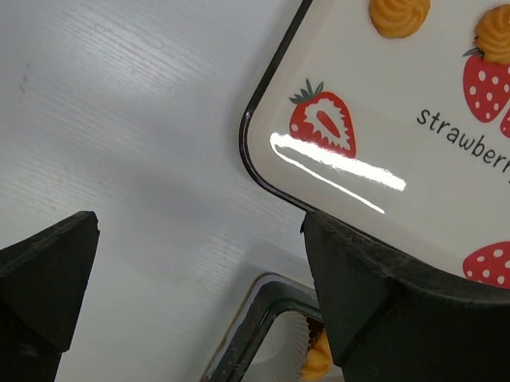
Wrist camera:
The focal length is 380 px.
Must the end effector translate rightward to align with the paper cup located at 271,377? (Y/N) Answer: Y.
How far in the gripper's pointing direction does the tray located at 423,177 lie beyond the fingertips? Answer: 0.103m.
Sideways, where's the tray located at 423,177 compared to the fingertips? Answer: Right by 0.170m.
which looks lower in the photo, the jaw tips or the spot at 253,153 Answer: The jaw tips.
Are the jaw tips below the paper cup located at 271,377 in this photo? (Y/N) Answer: N.
